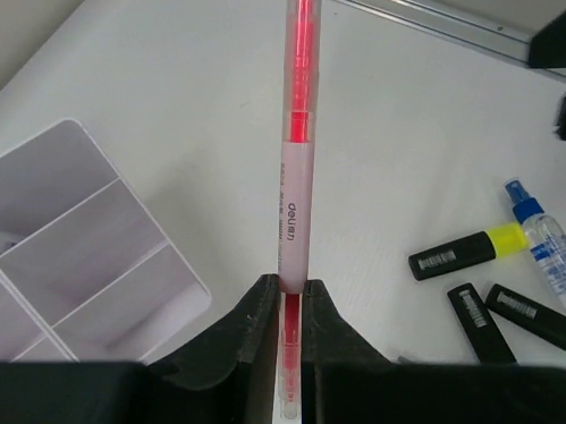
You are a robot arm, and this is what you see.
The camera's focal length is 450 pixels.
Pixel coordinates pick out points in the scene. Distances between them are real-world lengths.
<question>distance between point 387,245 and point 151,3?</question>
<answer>~39.0 centimeters</answer>
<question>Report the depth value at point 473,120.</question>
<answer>I'd estimate 44.8 centimeters.</answer>
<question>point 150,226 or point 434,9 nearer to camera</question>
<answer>Point 150,226, by the look of it.</answer>
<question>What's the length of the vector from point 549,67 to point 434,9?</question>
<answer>Roughly 38.7 centimeters in a straight line.</answer>
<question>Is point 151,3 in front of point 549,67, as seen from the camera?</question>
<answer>Nope.</answer>
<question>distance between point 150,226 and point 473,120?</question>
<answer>They're about 33.0 centimeters apart.</answer>
